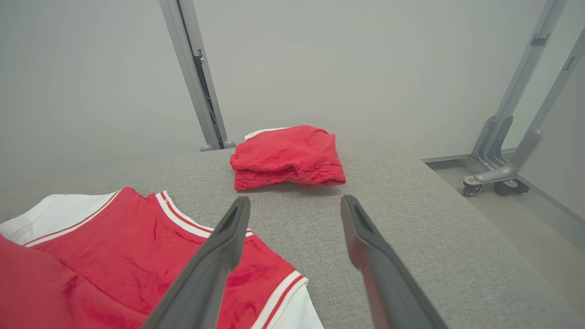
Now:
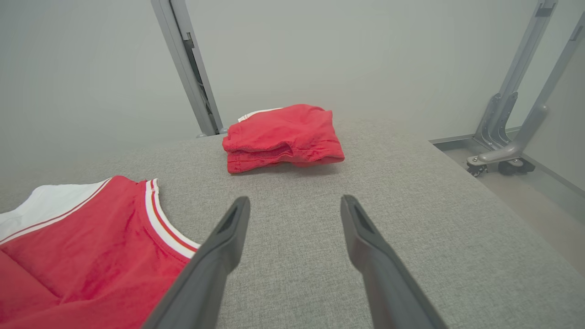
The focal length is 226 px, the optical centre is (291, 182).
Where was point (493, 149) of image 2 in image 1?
[489, 169]
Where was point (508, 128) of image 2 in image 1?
[504, 149]
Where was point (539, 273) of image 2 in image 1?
[525, 299]
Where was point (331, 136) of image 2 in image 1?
[334, 160]
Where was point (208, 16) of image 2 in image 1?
[219, 34]
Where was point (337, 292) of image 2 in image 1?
[336, 312]
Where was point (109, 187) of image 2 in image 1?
[119, 199]
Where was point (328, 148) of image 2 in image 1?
[331, 172]
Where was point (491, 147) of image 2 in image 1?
[487, 168]
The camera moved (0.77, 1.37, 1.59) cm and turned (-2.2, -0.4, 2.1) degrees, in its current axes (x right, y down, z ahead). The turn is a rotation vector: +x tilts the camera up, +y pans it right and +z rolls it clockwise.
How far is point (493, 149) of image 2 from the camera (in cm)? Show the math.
Match in image 1: (489, 169)
Lens distortion: too large to triangulate
Depth by eye ≈ 84.2 cm
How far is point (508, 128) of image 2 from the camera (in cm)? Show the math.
Match in image 1: (504, 149)
Lens distortion: too large to triangulate
Depth by eye ≈ 88.1 cm
